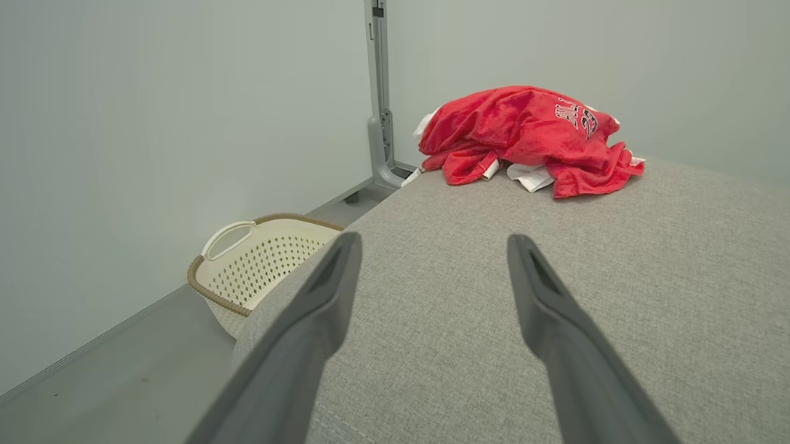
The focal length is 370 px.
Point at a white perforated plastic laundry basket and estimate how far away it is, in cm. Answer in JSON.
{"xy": [234, 276], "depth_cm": 70.4}
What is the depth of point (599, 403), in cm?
6.0
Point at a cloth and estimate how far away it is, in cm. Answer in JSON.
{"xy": [735, 285], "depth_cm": 26.6}
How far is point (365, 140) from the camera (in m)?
0.96
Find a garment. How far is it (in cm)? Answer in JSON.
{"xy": [525, 125], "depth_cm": 39.1}
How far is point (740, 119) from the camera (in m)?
0.64
